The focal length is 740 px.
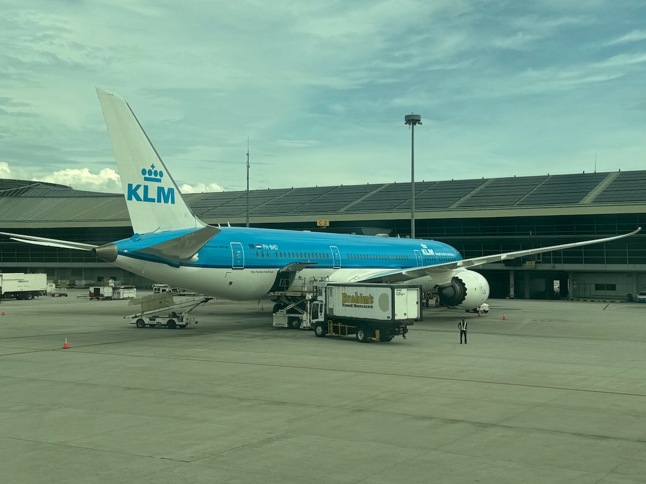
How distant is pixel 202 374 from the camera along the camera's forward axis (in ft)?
83.1

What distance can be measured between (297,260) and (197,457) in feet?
97.6

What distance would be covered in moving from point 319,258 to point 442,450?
31.1m

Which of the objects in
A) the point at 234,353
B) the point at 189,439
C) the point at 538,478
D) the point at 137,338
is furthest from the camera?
the point at 137,338

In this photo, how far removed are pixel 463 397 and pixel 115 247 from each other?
20.0 meters

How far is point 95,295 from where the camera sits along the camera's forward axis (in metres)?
77.5

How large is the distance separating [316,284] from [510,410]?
79.2ft

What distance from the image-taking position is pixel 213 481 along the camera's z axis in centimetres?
1317

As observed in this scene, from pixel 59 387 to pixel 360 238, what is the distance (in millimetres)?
30883

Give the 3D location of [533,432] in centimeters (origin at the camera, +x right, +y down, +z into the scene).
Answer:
(478, 434, 1715)

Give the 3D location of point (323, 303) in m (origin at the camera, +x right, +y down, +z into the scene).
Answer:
(0.02, 3.24, 38.89)

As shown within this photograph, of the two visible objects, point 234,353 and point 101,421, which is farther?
point 234,353

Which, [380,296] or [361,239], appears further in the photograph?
[361,239]

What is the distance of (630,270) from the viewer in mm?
74684

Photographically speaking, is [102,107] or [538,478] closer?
[538,478]

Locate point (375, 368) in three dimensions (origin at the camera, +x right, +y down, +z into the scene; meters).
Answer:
(1.91, 4.61, 27.25)

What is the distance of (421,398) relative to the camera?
69.5ft

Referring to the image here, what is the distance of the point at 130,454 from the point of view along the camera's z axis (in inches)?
589

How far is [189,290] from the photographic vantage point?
127 feet

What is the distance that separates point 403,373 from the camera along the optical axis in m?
26.0

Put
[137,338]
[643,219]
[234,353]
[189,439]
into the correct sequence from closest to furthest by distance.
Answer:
1. [189,439]
2. [234,353]
3. [137,338]
4. [643,219]

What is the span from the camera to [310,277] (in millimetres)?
45074

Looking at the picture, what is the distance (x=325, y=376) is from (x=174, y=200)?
15525 millimetres
